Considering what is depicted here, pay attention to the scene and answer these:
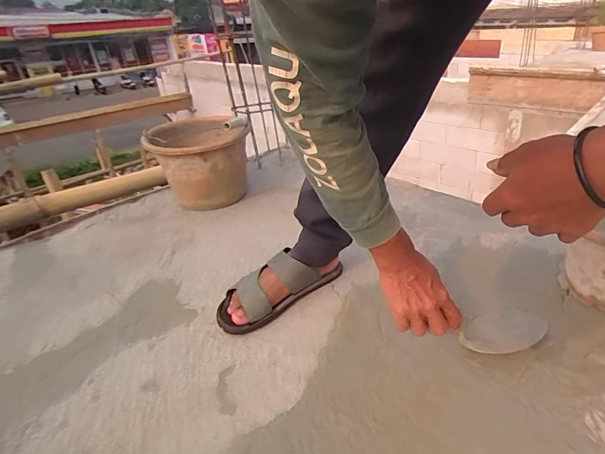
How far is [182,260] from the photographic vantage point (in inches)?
34.67

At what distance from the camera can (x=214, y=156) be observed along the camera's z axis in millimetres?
986

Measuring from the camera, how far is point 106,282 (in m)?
0.83

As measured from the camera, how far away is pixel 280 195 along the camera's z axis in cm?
112.8

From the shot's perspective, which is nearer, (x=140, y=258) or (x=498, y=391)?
(x=498, y=391)

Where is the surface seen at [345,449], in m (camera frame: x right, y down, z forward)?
(0.056, 0.267, 0.474)

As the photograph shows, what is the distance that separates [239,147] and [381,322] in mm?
629

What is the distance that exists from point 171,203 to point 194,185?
18.2 centimetres

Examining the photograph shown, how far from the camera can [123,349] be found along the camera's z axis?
0.67 meters

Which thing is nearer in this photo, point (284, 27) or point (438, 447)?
point (284, 27)

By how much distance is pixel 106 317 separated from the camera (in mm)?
745

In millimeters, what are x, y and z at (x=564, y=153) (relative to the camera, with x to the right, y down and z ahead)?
(187, -52, 243)

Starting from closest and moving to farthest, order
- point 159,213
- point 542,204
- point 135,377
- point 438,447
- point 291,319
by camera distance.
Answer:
point 542,204, point 438,447, point 135,377, point 291,319, point 159,213

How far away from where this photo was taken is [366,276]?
74.9 centimetres

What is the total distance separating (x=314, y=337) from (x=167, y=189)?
78.0cm

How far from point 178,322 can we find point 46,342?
20.2 centimetres

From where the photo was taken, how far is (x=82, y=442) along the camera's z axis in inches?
21.13

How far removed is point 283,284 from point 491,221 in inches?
20.30

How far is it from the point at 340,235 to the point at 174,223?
1.814ft

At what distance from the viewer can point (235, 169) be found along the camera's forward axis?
1.07m

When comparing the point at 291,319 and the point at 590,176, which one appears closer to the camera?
the point at 590,176

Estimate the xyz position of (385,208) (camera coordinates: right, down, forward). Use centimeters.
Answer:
(9.9, -2.2, 43.4)

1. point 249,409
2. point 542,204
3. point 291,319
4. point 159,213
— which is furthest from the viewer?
point 159,213
